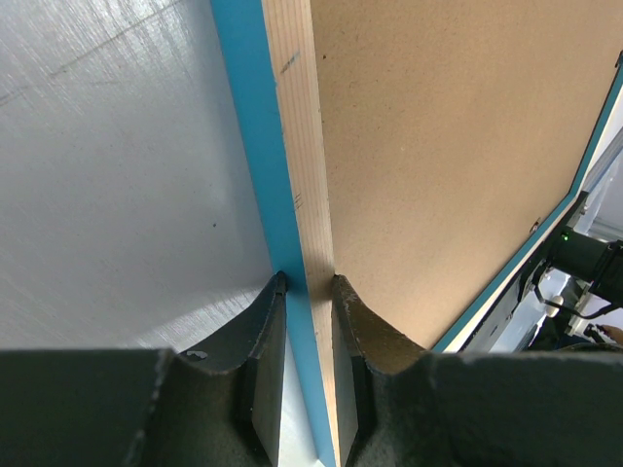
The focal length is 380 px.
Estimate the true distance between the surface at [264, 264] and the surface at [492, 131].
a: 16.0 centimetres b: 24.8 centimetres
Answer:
a
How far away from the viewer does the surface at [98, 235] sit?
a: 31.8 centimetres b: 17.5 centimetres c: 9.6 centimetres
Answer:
c
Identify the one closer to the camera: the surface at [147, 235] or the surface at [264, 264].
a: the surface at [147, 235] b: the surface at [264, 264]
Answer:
a
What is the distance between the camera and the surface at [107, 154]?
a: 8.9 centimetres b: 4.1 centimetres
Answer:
a
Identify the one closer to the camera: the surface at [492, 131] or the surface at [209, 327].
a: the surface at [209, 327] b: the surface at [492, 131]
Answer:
a
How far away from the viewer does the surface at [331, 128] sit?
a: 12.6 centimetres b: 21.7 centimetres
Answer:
a
